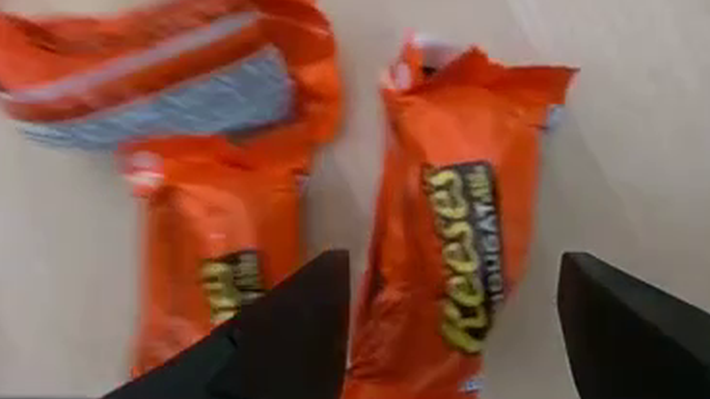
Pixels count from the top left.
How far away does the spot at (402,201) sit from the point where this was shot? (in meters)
about 0.113 meters

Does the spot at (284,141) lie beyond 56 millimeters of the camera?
yep

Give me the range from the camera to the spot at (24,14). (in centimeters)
about 15.4 centimeters

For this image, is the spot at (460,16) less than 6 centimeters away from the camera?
nope

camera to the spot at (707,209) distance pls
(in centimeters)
about 11.6 centimeters

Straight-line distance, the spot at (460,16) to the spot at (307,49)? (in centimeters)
about 3.3 centimeters

